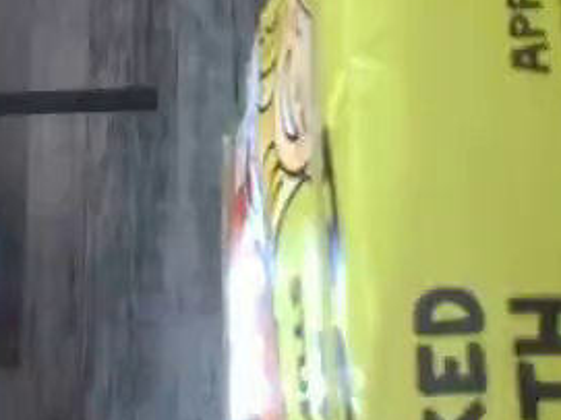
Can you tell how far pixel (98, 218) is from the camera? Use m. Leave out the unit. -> 0.980
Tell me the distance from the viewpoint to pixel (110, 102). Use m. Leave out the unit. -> 0.998
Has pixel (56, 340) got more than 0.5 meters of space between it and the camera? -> yes
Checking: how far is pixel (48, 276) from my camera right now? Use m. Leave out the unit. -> 0.970
